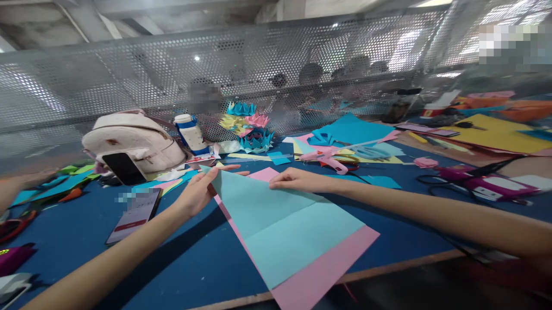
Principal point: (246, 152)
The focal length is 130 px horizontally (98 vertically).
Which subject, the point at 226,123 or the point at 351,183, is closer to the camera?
the point at 351,183

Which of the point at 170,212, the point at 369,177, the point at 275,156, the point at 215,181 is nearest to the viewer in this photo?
the point at 170,212

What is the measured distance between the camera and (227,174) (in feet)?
0.910

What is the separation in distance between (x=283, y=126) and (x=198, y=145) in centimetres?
46.9

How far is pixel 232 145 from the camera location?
0.573 metres

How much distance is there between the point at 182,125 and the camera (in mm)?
495

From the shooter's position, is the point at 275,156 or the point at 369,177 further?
the point at 275,156

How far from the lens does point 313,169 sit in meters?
0.419

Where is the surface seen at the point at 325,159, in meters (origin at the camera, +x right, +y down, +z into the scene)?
(0.223, 0.025, 0.376)

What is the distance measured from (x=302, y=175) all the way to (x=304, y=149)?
284 mm

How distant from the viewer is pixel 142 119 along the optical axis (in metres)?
0.426

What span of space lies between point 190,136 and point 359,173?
1.869 feet

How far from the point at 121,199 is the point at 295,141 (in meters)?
0.685

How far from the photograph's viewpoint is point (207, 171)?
267 millimetres

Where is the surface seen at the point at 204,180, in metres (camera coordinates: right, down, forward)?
(-0.077, 0.070, 0.250)

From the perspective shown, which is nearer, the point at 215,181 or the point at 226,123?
the point at 215,181

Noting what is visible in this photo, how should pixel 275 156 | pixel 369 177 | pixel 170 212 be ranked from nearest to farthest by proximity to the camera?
pixel 170 212
pixel 369 177
pixel 275 156

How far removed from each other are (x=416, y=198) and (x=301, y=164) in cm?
25.8

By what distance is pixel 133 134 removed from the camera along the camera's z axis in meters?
0.406

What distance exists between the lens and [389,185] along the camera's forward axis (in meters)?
0.321

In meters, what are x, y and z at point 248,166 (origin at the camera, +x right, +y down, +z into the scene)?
(0.007, 0.064, 0.469)

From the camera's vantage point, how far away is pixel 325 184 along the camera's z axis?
0.812ft

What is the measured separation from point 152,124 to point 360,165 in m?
0.669
